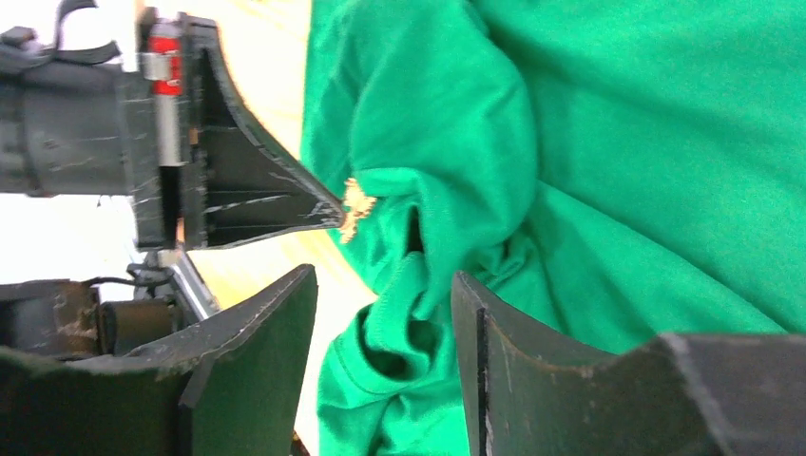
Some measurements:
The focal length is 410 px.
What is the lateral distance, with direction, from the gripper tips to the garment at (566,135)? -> 8.7 cm to the right
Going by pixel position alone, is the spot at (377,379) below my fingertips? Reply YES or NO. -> YES
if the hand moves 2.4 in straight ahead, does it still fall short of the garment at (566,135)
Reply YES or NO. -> YES
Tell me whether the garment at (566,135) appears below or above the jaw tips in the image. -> above
